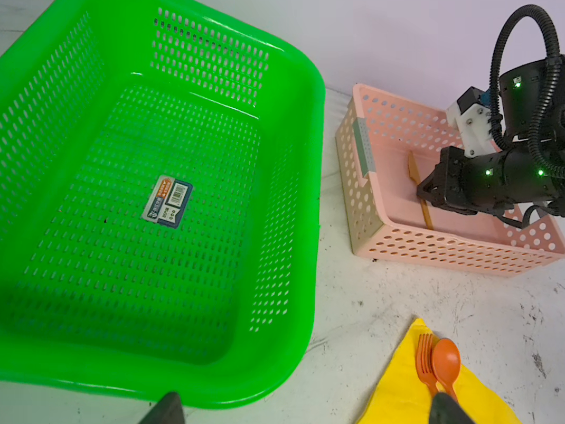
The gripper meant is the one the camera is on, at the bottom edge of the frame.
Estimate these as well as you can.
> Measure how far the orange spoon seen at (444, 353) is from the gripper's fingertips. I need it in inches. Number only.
13.4
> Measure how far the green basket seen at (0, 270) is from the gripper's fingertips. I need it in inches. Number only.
11.9
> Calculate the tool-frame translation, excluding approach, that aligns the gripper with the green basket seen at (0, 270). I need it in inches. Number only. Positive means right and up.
[-9.4, -2.9]
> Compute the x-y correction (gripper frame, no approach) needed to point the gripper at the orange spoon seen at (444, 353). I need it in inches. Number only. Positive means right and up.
[5.9, -8.5]
